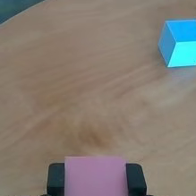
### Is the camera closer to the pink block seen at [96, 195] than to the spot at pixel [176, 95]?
Yep.

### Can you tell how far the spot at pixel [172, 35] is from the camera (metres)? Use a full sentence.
Looking through the camera, the spot at pixel [172, 35] is about 0.310 metres away.

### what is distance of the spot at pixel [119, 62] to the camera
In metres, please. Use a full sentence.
Seen from the camera, the spot at pixel [119, 62] lies at a depth of 0.325 metres.

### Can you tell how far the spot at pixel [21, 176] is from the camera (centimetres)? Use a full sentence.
The distance between the lens and the spot at pixel [21, 176] is 24.4 centimetres.

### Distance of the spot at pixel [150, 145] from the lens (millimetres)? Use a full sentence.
The spot at pixel [150, 145] lies at roughly 271 millimetres from the camera.

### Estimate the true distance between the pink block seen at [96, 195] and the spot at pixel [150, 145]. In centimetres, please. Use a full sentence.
The Euclidean distance from the pink block seen at [96, 195] to the spot at pixel [150, 145] measures 11.9 centimetres.

